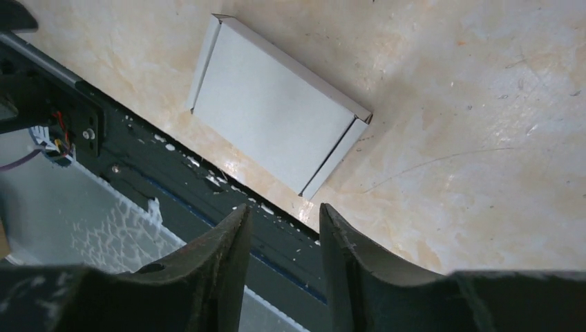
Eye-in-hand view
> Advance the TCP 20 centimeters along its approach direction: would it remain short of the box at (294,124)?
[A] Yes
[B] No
B
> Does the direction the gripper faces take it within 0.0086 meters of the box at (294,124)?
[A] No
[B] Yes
A
